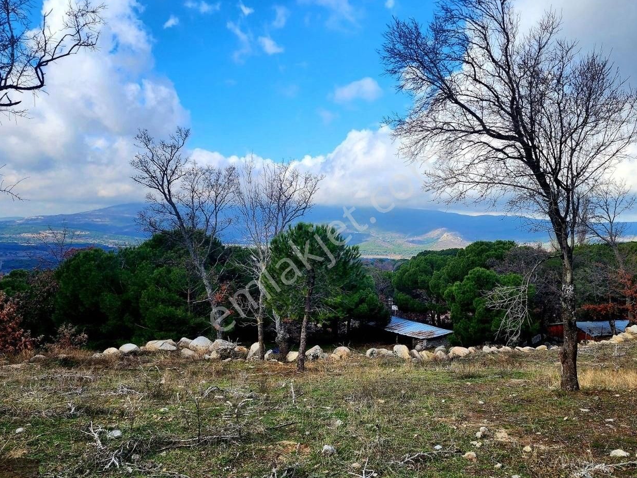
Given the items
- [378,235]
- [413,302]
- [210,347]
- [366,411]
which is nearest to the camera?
[366,411]

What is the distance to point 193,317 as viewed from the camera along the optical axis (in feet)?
61.2

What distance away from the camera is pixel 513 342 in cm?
1958

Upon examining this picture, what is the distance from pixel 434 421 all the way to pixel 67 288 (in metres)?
19.1

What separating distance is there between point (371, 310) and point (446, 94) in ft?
63.7

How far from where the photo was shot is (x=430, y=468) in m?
3.77

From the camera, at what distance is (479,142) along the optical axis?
22.4 feet

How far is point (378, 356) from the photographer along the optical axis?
13283mm

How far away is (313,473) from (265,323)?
59.0 feet

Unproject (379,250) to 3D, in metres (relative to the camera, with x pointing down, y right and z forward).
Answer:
(2.15, 11.39, 68.79)

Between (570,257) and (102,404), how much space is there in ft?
25.7

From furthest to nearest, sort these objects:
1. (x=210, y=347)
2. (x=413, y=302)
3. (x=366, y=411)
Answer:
(x=413, y=302) → (x=210, y=347) → (x=366, y=411)

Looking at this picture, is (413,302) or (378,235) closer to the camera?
(413,302)

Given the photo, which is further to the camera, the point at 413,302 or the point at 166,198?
the point at 413,302

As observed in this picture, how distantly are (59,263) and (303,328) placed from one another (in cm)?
1802

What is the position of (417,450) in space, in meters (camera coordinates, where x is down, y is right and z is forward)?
(2.43, 1.14, 4.21)

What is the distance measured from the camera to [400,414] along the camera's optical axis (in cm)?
562

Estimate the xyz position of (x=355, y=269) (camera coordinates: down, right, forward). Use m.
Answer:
(0.88, 1.08, 10.69)

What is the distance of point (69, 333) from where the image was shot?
13.3 meters

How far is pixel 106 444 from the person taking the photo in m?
4.15

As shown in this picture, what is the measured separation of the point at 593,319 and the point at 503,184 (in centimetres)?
2515

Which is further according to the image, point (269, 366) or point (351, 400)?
point (269, 366)

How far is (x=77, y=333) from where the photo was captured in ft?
60.6
